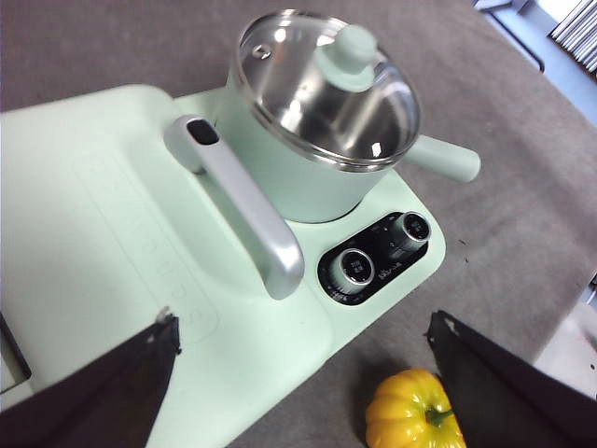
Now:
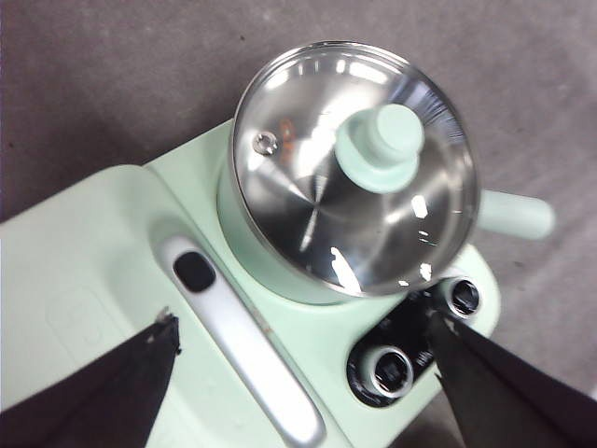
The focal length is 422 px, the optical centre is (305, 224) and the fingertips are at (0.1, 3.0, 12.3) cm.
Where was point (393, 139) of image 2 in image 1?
[357, 41]
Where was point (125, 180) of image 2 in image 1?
[145, 93]
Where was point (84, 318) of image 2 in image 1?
[104, 173]
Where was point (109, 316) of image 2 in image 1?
[125, 175]
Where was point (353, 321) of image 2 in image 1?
[323, 237]
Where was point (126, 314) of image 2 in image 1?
[139, 175]
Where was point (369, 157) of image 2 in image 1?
[340, 63]
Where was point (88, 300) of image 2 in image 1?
[108, 161]
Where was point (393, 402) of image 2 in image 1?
[358, 302]
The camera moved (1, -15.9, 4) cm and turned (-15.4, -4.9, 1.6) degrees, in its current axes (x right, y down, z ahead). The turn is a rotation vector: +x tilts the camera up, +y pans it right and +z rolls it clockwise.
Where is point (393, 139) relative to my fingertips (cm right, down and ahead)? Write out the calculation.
Match in image 1: (357, 41)
Lens distortion: small
Without the rotation = (357, 41) rotated by (15.4, 4.9, -1.6) degrees = (399, -123)
Shift in y = -123 - 139 = -262 px
Pixels from centre = -123 - 224 = -347 px
Depth = (focal length * move down - pixels from centre * move ahead) / shift = (422 * (-15.9) - (-347) * 4) / (-262) = (-6709.8 - (-1388)) / (-262) = -5321.8 / (-262) = 20.3 cm
Right of the camera = (x - centre x) * depth / focal length = (393 - 305) * 20.3 / 422 = 4.2 cm
Down from the camera = (y - centre y) * depth / focal length = (139 - 224) * 20.3 / 422 = -4.1 cm
From the fingertips = (right, down, depth) - fingertips = (4.2, -4.1, 20.3) - (0.1, 3.0, 12.3) = (4.1, -7.1, 8.0) cm
Would the fingertips close on that exact spot? no
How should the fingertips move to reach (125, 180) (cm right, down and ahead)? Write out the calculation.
Match in image 1: (145, 93)
Lens distortion: small
Without the rotation = (145, 93) rotated by (15.4, 4.9, -1.6) degrees = (162, -35)
Shift in y = -35 - 180 = -215 px
Pixels from centre = -35 - 224 = -259 px
Depth = (focal length * move down - pixels from centre * move ahead) / shift = (422 * (-15.9) - (-259) * 4) / (-215) = (-6709.8 - (-1036)) / (-215) = -5673.8 / (-215) = 26.4 cm
Right of the camera = (x - centre x) * depth / focal length = (125 - 305) * 26.4 / 422 = -11.3 cm
Down from the camera = (y - centre y) * depth / focal length = (180 - 224) * 26.4 / 422 = -2.8 cm
From the fingertips = (right, down, depth) - fingertips = (-11.3, -2.8, 26.4) - (0.1, 3.0, 12.3) = (-11.4, -5.8, 14.1) cm
Would the fingertips close on that exact spot? no
